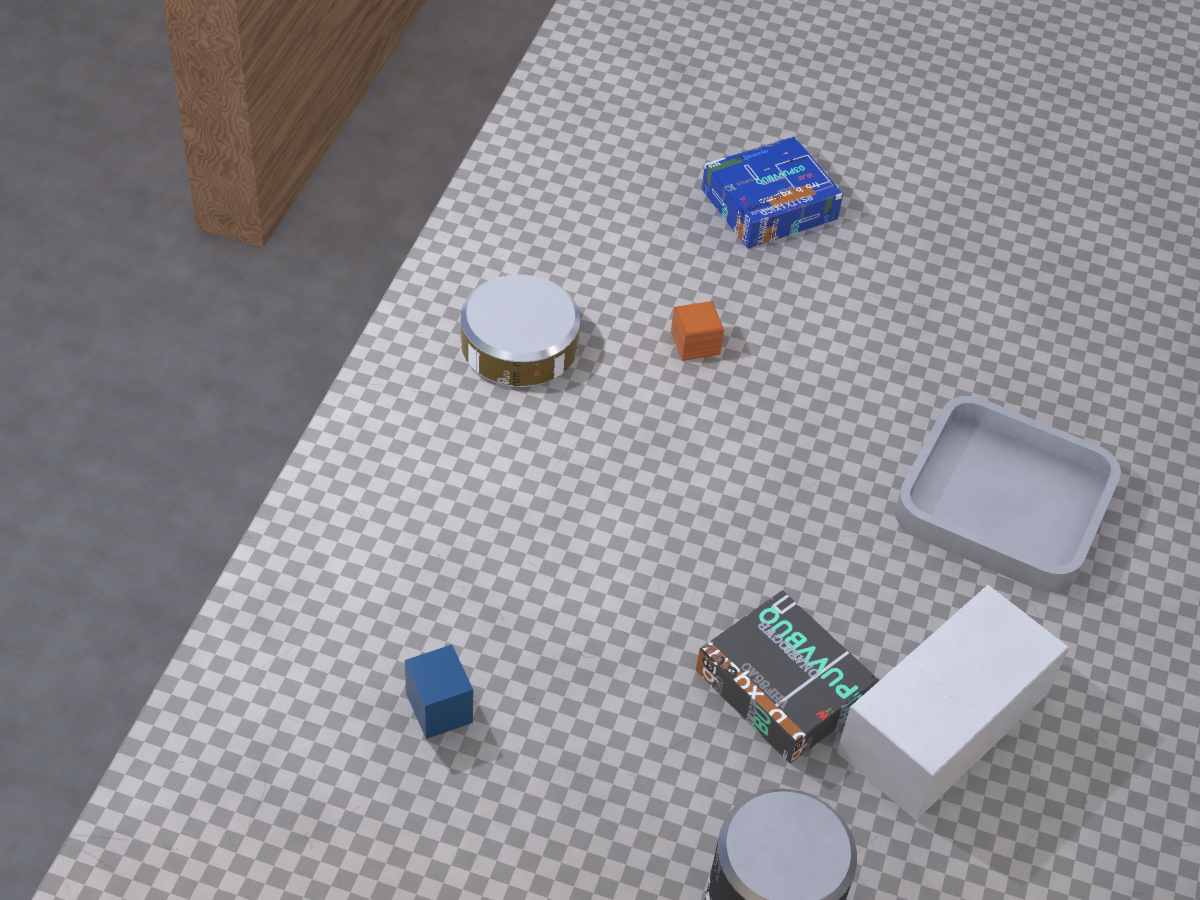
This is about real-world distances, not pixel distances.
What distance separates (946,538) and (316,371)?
1207 millimetres

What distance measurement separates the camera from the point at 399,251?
2.435 metres

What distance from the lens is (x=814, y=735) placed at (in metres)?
1.139

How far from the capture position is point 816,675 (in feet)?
3.784

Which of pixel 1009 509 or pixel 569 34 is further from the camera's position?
pixel 569 34

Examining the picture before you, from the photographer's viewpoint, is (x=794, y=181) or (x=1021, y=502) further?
(x=794, y=181)

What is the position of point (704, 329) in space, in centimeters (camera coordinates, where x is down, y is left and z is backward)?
(-8.6, -7.5, -133.2)

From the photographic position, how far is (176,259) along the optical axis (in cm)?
240.2

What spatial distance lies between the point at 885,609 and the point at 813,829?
0.260m

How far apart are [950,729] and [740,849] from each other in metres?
0.184

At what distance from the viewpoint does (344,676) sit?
3.821 ft

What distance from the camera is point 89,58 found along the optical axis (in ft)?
8.676

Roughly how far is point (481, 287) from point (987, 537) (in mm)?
396

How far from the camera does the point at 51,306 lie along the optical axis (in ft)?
7.668

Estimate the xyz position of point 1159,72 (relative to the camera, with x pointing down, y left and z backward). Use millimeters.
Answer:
(-323, -479, -1597)

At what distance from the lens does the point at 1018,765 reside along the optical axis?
1.152m

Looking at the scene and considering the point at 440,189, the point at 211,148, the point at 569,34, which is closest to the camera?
the point at 569,34
